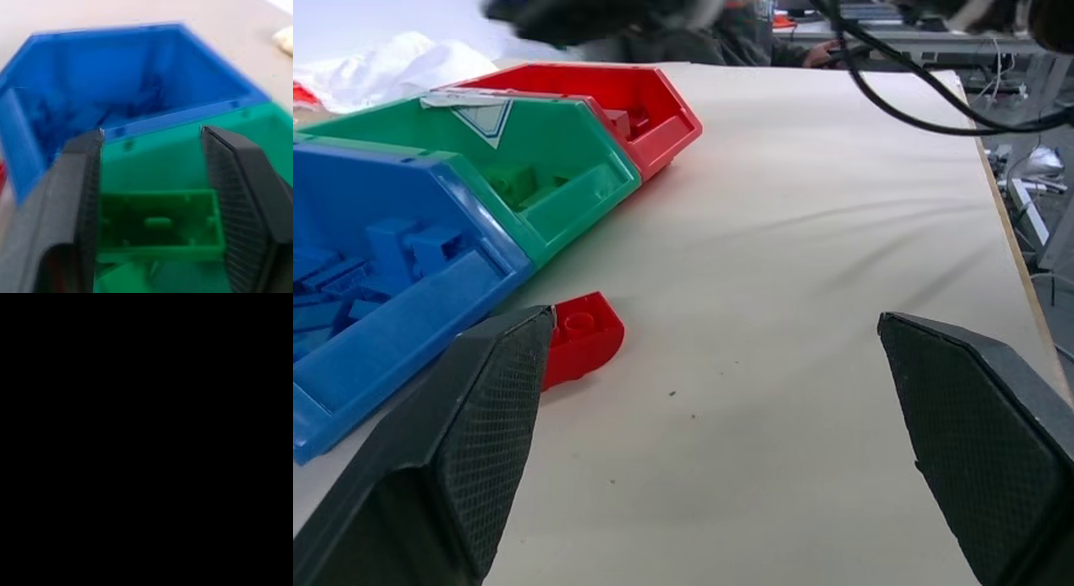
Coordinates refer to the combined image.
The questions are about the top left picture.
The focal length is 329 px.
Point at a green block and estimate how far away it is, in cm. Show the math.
Pixel: (158, 225)
Edge pixels: (159, 192), (161, 258)
Size in the image = sqrt((161 - 159)^2 + (258 - 192)^2) = 66 px
Physical size: about 1.6 cm
Depth = focal length * physical size / size in the image = 329 * 1.6 / 66 = 8.0 cm
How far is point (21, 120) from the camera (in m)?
0.208
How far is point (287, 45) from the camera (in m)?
0.468
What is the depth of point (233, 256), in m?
0.074
